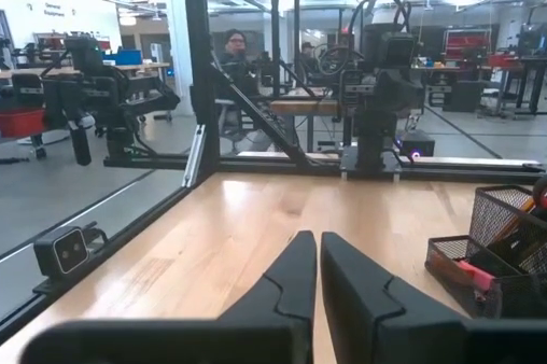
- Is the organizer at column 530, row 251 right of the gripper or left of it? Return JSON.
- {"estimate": "right"}
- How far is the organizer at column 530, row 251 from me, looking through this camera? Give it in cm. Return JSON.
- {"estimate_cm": 34.9}
